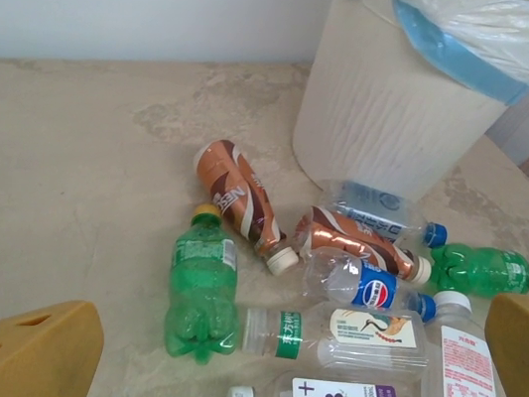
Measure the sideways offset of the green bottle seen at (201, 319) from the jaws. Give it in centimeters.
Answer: 6.9 cm left
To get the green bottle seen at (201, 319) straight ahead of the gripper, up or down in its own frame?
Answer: down
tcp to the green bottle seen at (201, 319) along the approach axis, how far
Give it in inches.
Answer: 6.1 in
